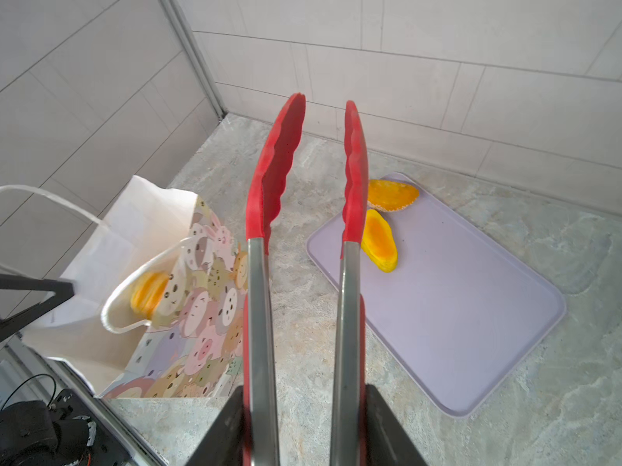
| point-to-point distance the surface at (456, 26)–the surface at (327, 190) | 331 mm |
| Euclidean the surface at (303, 35)–the surface at (585, 179) | 579 mm |
| direct distance the surface at (91, 398)–the surface at (602, 410) | 832 mm |
| closer: the surface at (456, 26) or the surface at (303, 35) | the surface at (456, 26) |
